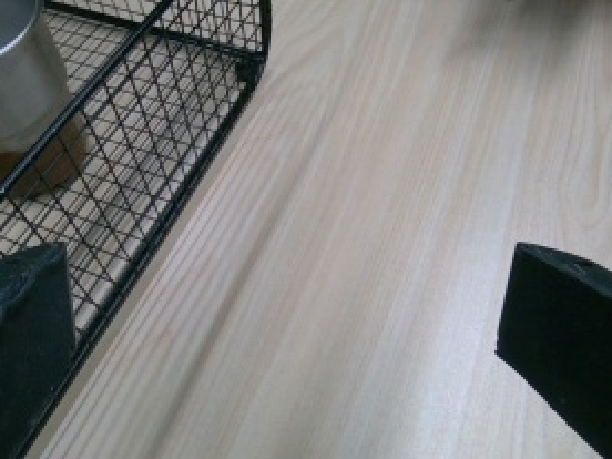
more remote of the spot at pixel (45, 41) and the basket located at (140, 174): the basket located at (140, 174)
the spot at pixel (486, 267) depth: 0.247 meters
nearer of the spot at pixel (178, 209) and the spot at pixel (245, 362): the spot at pixel (245, 362)
